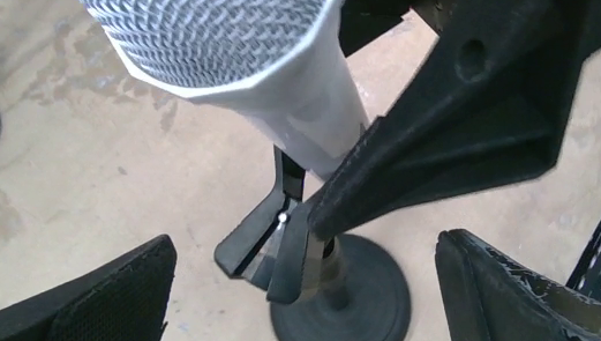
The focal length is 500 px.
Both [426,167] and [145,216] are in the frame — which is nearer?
[426,167]

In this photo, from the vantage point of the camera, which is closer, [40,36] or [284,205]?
[284,205]

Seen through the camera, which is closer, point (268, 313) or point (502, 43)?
point (502, 43)

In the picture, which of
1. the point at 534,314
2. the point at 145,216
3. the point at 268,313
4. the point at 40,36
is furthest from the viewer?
the point at 40,36

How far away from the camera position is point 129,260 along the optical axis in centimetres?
12.1

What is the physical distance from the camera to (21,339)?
8.0 centimetres

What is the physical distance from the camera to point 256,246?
0.197 metres

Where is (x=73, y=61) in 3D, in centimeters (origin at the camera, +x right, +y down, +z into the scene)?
(-23.6, -11.3, 53.1)

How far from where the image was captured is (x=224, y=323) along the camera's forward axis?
40.0cm

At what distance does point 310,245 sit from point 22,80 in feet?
1.530

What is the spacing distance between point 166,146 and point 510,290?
0.413 meters

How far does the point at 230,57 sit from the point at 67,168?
1.429ft

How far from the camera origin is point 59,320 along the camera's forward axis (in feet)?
0.292

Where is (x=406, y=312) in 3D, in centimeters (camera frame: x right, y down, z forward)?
(8.2, 10.8, 37.6)

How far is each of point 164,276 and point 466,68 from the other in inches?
3.81

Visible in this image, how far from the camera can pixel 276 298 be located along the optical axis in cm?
18.6

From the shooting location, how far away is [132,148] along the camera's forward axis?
0.478 metres

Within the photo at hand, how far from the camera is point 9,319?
8.9 cm

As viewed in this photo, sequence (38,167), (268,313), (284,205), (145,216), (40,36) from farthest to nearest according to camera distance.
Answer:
(40,36), (38,167), (145,216), (268,313), (284,205)

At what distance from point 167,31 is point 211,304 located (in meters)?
0.349

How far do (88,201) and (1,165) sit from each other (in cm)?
10.2

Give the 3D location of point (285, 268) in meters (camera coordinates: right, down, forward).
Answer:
(-0.005, 0.036, 0.182)

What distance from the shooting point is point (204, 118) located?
48.0cm
